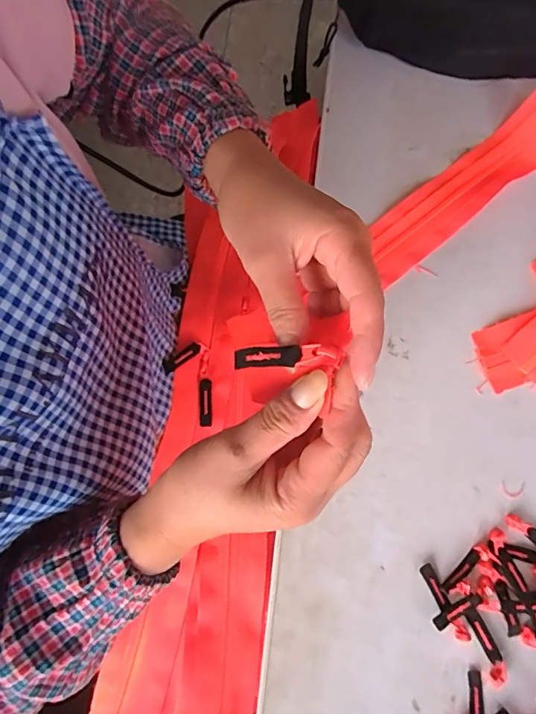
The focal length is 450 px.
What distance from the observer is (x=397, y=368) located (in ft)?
1.453

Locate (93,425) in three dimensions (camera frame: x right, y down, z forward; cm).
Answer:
(-11.6, 4.6, 29.9)

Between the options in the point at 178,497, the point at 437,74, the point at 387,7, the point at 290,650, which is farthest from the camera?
the point at 437,74

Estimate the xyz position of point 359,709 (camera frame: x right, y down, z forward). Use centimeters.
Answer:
(7.8, 30.3, 38.5)

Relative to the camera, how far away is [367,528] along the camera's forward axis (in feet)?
1.361

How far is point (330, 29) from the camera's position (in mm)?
491

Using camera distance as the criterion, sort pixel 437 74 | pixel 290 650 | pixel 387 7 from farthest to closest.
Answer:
pixel 437 74 → pixel 387 7 → pixel 290 650

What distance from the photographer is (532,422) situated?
0.432 meters

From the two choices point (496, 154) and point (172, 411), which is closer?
point (172, 411)

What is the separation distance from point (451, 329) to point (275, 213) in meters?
0.288

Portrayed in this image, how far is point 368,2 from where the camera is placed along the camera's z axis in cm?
44.7

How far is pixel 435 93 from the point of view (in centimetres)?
49.7

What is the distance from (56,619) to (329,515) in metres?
0.240

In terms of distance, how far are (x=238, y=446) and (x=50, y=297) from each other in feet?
0.445

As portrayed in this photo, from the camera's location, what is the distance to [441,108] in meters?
0.492

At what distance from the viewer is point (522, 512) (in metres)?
0.415

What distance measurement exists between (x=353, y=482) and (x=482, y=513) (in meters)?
0.121

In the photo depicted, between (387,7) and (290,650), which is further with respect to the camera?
(387,7)

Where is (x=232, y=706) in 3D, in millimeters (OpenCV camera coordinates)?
(-31, 309, 395)

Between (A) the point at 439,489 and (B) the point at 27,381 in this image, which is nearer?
(B) the point at 27,381

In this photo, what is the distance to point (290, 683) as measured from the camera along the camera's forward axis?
39.1cm

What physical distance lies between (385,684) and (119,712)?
239 millimetres

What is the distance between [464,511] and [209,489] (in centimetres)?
29.4
